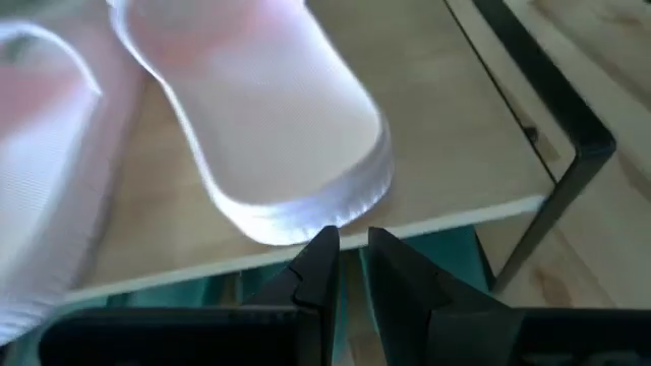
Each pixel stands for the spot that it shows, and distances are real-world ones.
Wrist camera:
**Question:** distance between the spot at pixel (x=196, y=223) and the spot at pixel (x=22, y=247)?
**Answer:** 6.7cm

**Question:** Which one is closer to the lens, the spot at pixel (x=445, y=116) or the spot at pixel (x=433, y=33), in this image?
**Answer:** The spot at pixel (x=445, y=116)

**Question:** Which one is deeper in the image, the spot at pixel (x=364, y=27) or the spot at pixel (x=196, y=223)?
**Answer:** The spot at pixel (x=364, y=27)

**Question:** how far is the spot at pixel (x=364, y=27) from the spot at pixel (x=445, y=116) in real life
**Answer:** 8.6cm

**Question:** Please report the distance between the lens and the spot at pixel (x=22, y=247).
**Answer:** 13.3cm

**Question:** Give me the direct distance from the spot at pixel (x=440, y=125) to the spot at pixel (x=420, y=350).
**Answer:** 10.8cm

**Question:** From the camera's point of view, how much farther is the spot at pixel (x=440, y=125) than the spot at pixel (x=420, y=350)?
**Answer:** 8.4cm

